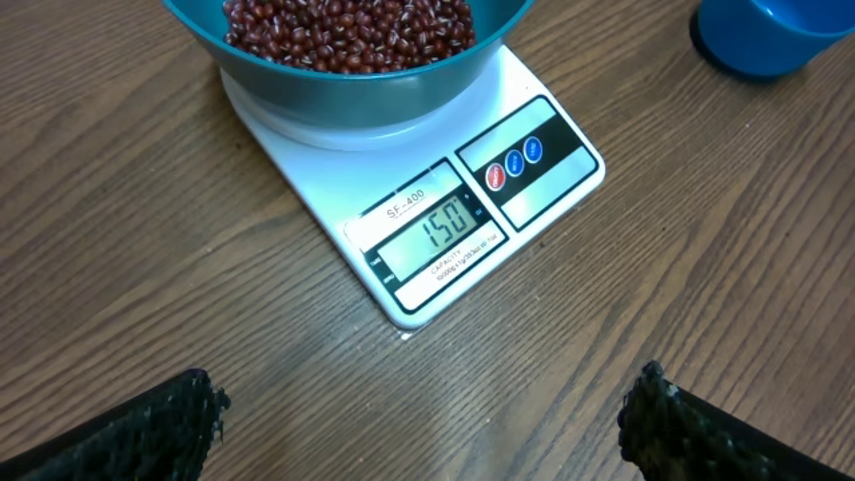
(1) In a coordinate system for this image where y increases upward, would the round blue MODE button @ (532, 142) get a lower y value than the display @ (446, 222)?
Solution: no
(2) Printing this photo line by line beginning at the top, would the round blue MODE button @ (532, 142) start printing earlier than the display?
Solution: yes
